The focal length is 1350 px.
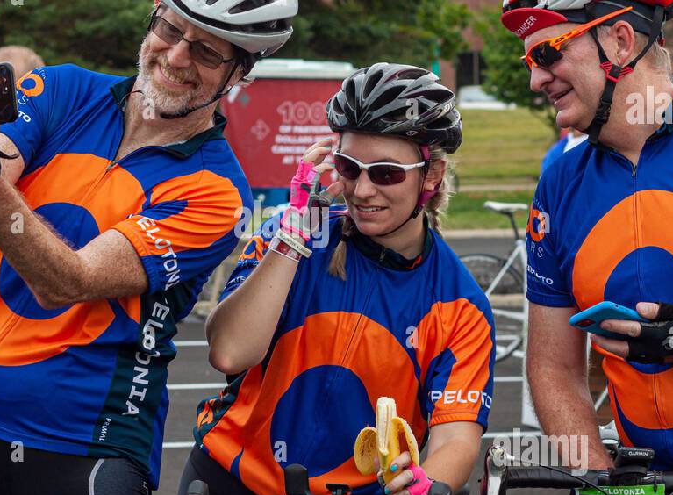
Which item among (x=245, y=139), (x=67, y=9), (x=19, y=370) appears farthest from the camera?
(x=67, y=9)

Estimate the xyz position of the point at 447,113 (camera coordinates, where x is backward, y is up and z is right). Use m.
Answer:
(-3.49, 0.34, 0.29)

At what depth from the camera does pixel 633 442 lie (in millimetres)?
3333

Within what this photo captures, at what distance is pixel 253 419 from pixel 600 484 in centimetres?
94

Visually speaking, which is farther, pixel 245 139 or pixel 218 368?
pixel 245 139

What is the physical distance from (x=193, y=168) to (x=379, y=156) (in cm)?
47

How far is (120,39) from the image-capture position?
26.2m

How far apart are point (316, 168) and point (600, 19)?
77 cm

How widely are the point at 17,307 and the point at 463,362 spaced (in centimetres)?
110

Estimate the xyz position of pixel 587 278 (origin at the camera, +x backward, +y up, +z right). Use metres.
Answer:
(-3.33, -0.08, 0.61)

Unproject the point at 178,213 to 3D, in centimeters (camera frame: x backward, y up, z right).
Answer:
(-322, 8, -38)

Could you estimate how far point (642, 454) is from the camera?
292 cm

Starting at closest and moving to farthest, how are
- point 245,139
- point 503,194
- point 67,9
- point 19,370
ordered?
1. point 19,370
2. point 245,139
3. point 67,9
4. point 503,194

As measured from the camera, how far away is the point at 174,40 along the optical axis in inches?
130

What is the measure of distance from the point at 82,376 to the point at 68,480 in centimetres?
25

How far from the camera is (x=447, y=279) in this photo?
349 cm

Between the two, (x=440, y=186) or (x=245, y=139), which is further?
(x=245, y=139)

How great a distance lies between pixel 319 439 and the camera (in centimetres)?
338

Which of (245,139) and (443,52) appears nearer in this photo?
(245,139)

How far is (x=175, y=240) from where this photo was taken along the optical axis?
318 cm

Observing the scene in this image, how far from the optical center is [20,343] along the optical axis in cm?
316

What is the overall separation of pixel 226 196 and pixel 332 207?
41 cm

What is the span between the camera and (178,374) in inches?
463
